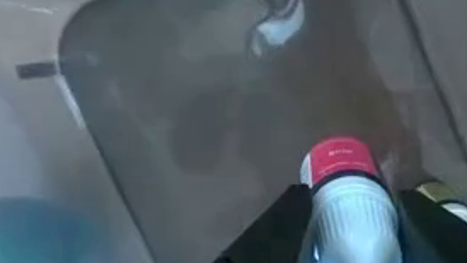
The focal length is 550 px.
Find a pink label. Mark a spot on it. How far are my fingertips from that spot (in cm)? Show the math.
Where the fingertips would meet: pixel (354, 211), depth ≈ 11.0 cm
Pink label: pixel (341, 152), depth ≈ 11.5 cm
Forward = object depth - fingertip depth = 11.5 - 11.0 = 0.5 cm
Right of the fingertips ≈ -0.2 cm
Down from the fingertips ≈ -1.1 cm
Straight-line distance = √(forward² + right² + down²) = √(0.5² + (-0.2)² + (-1.1)²) = 1.2 cm
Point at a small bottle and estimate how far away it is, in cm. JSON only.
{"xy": [353, 204], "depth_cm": 9.8}
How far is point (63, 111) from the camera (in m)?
0.196
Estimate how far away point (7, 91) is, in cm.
19.4
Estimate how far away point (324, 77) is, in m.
0.196
